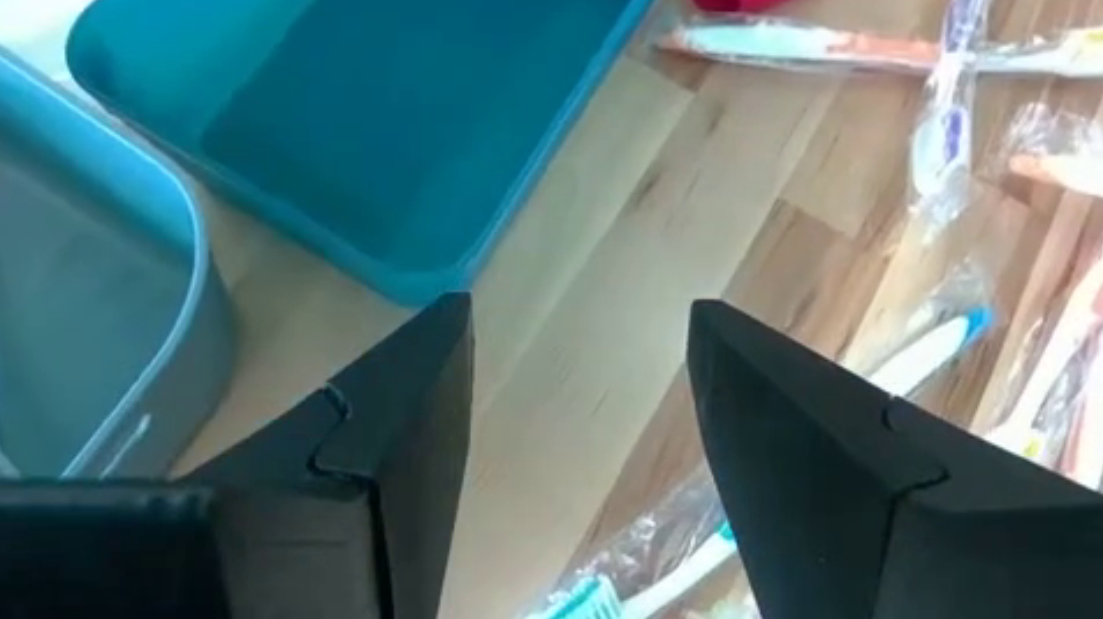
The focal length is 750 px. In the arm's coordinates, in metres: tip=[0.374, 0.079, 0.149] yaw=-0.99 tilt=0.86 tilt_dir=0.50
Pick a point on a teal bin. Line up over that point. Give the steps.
Teal bin: at (406, 45)
Spot straight below the gripper: (508, 489)
Error right in the picture: about -0.040 m
Error up in the picture: about 0.153 m
Picture right, in the arm's axes = (cos(yaw), sin(yaw)) = (cos(-0.99), sin(-0.99)) = (0.549, -0.836)
Picture up, in the arm's axes = (-sin(yaw), cos(yaw)) = (0.836, 0.549)
Move = error right * picture right + error up * picture up = -0.040 * (0.549, -0.836) + 0.153 * (0.836, 0.549) = (0.106, 0.117) m
Goal = tip + move = (0.374, 0.079) + (0.106, 0.117) = (0.480, 0.196) m
Distance to move = sqrt(0.106^2 + 0.117^2) = 0.158 m
Lined up before the move (within 0.02 m)? 0.158 >= 0.02, so no
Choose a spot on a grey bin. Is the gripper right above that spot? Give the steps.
Grey bin: at (47, 323)
Spot straight below the gripper: (508, 489)
Error right in the picture: about -0.143 m
Error up in the picture: about 0.044 m
Picture right, in the arm's axes = (cos(yaw), sin(yaw)) = (cos(-0.99), sin(-0.99)) = (0.549, -0.836)
Picture up, in the arm's axes = (-sin(yaw), cos(yaw)) = (0.836, 0.549)
Move = error right * picture right + error up * picture up = -0.143 * (0.549, -0.836) + 0.044 * (0.836, 0.549) = (-0.042, 0.144) m
Goal = tip + move = (0.374, 0.079) + (-0.042, 0.144) = (0.332, 0.223) m
Distance to move = sqrt((-0.042)^2 + 0.144^2) = 0.150 m
Lined up (within 0.02 m)? 0.150 >= 0.02, so no
